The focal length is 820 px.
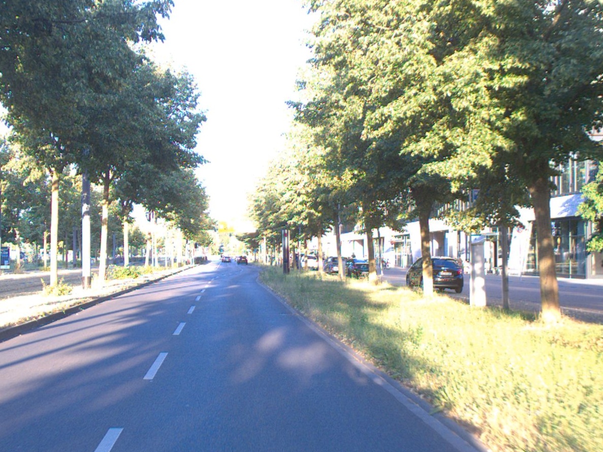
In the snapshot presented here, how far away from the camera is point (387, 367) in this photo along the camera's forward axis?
11177 mm

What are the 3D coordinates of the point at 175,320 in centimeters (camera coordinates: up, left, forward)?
(-208, 290, 1865)

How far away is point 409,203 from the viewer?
25035 millimetres

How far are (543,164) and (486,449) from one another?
1067cm

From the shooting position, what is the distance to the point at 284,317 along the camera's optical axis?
20.5 metres

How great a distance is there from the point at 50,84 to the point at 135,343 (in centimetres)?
559

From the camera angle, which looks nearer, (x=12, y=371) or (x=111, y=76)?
(x=12, y=371)

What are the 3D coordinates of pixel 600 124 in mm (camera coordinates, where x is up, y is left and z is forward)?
(1677, -5153, 14635)

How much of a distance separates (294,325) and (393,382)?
810 centimetres

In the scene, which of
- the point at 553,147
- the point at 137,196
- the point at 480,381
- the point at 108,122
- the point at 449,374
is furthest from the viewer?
the point at 137,196

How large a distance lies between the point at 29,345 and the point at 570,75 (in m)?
9.49

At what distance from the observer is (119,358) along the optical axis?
1185 cm

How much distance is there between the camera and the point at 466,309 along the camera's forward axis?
2087 cm

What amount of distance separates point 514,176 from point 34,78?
10336 mm

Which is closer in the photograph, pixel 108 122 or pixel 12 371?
pixel 12 371

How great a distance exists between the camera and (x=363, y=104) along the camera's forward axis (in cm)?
1622

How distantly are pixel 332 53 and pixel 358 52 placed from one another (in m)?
1.04

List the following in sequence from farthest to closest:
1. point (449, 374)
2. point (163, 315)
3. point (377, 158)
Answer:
point (377, 158) → point (163, 315) → point (449, 374)

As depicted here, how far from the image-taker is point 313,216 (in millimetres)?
47068

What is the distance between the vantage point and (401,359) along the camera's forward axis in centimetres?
1075

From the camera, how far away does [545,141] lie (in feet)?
57.6

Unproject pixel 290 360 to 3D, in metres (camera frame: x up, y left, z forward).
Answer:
(-1.88, 0.16, 12.05)

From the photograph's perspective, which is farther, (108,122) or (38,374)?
(108,122)
